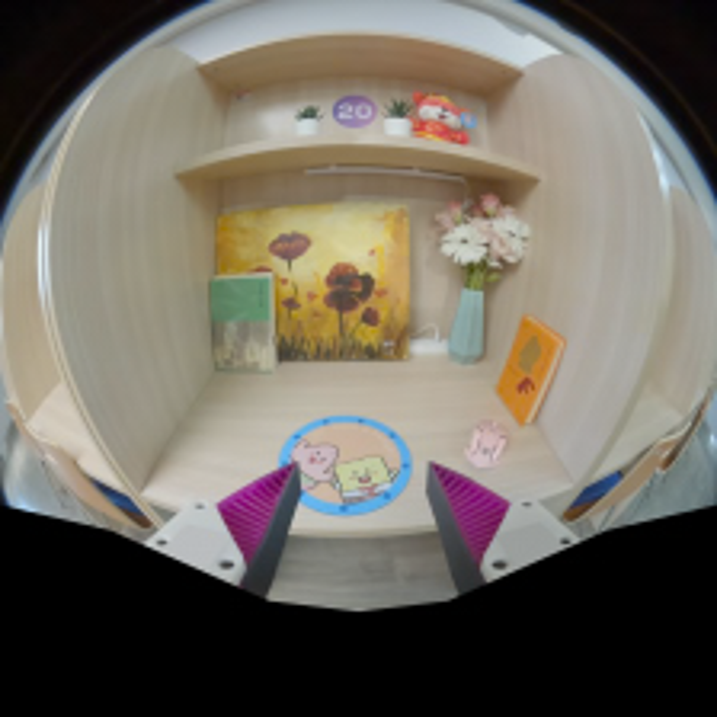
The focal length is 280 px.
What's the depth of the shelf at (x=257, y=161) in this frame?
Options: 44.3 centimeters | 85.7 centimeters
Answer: 44.3 centimeters
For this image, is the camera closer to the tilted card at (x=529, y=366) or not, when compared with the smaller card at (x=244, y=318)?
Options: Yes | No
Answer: Yes
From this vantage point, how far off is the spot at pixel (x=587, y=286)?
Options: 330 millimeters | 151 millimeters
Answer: 330 millimeters
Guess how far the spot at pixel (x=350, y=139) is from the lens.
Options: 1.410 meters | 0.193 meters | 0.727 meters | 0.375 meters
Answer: 0.375 meters
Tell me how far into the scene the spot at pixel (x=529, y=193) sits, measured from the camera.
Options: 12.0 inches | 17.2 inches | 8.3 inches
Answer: 17.2 inches
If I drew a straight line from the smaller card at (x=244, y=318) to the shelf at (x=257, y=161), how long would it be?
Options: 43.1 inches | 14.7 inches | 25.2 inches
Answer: 14.7 inches
